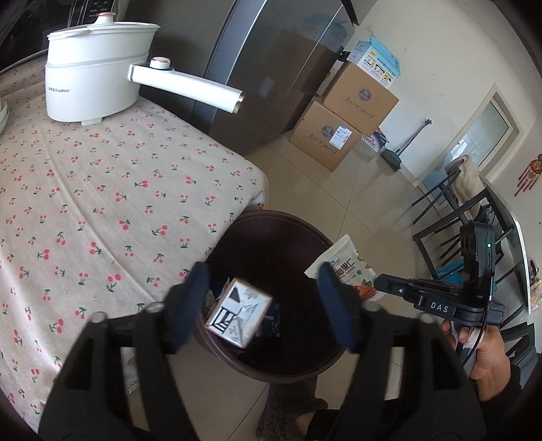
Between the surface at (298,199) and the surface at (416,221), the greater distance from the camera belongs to the surface at (416,221).
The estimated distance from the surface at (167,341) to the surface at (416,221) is 189 centimeters.
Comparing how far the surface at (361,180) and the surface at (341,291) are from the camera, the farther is the surface at (361,180).
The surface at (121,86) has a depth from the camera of 25 centimeters.
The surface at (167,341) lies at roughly 6 centimeters from the camera.
